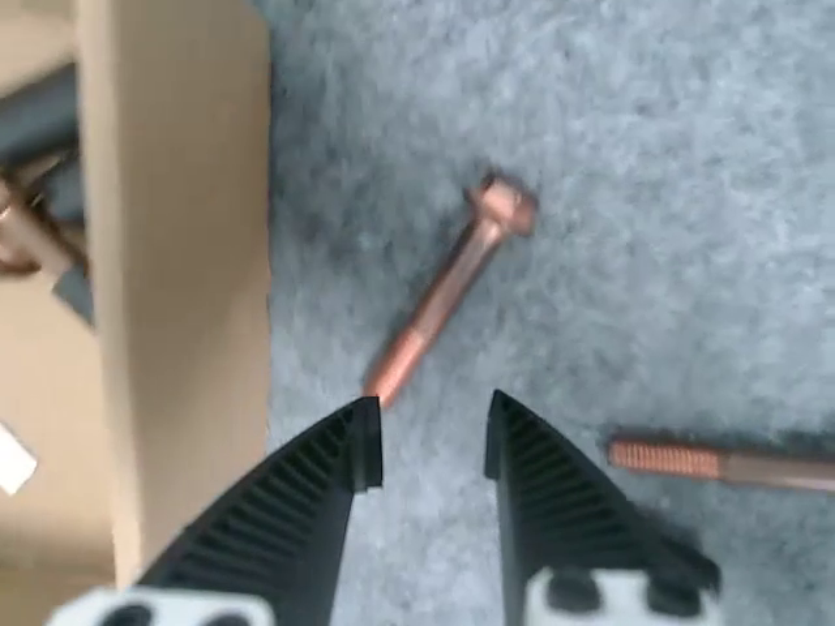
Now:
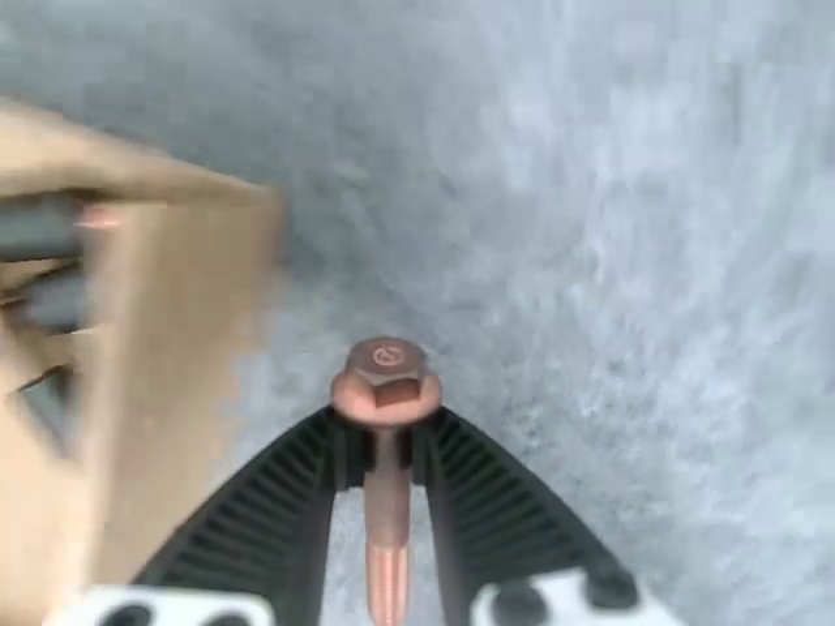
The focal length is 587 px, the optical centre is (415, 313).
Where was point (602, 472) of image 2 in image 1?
[652, 235]
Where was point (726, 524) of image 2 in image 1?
[799, 258]
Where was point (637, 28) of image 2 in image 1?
out of view
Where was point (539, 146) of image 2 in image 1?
out of view
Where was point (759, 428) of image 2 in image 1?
[815, 139]
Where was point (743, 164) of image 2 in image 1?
out of view
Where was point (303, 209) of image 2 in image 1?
[282, 33]
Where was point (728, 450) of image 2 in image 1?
[785, 173]
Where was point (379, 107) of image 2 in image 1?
out of view
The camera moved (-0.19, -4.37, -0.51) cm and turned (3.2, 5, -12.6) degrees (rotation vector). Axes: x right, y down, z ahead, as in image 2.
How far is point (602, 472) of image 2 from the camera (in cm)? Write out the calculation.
Match in image 1: (652, 235)
Lens distortion: small
With the camera's turn undone = (652, 235) rotated by (-3.2, -5, 12.6) degrees = (601, 316)
Shift in y = 316 − 472 = -156 px
Pixels from centre = 316 − 313 = 3 px
Depth = (focal length × move down − pixels from centre × move ahead) ÷ shift = (587 × (-4.37) − 3 × (-0.51)) ÷ (-156) = (-2565.19 − (-1.53)) ÷ (-156) = -2563.66 ÷ (-156) = 16.4 cm
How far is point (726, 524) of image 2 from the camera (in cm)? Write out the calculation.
Match in image 1: (799, 258)
Lens distortion: small
With the camera's turn undone = (799, 258) rotated by (-3.2, -5, 12.6) degrees = (729, 368)
Shift in y = 368 − 524 = -156 px
Pixels from centre = 368 − 313 = 55 px
Depth = (focal length × move down − pixels from centre × move ahead) ÷ shift = (587 × (-4.37) − 55 × (-0.51)) ÷ (-156) = (-2565.19 − (-28.05)) ÷ (-156) = -2537.14 ÷ (-156) = 16.3 cm
